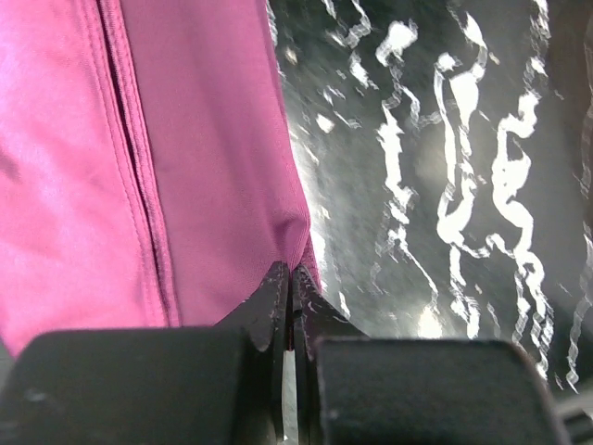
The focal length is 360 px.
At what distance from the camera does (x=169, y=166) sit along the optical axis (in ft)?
0.47

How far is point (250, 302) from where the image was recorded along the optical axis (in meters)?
0.10

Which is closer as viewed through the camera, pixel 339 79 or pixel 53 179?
pixel 53 179

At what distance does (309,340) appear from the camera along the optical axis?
0.07 m

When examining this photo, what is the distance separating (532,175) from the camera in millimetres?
220

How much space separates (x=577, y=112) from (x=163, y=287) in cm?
25.1

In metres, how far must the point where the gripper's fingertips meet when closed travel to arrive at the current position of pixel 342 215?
0.06

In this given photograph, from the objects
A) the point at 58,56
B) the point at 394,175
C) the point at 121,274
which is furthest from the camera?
the point at 394,175

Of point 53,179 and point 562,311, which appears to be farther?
point 562,311

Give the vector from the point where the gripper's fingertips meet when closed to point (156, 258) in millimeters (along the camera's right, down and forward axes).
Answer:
(-59, -5, 7)

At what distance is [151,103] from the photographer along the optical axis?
139 millimetres

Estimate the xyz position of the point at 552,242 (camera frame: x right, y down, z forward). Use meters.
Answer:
(0.171, 0.011, 0.240)

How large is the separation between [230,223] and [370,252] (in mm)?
94

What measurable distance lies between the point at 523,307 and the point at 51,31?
1.007ft

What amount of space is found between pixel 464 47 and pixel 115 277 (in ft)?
0.67

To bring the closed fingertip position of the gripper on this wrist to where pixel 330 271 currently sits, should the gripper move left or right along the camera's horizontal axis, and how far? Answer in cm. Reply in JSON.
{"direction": "right", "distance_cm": 2.1}

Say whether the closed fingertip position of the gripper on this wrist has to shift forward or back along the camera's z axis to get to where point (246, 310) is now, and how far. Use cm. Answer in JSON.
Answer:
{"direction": "back", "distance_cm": 5.5}

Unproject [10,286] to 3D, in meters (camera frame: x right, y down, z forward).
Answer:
(-0.123, 0.026, 0.153)

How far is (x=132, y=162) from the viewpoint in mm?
142

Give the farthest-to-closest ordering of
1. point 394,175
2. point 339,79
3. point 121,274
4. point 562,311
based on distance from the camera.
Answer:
point 562,311 > point 394,175 > point 339,79 > point 121,274

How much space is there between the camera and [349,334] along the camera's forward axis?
80mm

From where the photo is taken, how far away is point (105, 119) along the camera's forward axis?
5.37 inches

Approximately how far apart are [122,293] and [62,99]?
3.22 inches

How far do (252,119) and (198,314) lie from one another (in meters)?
0.09

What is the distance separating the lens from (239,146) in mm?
143

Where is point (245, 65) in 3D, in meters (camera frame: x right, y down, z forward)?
(-0.021, -0.063, 0.140)

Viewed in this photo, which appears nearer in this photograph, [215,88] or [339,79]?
[215,88]
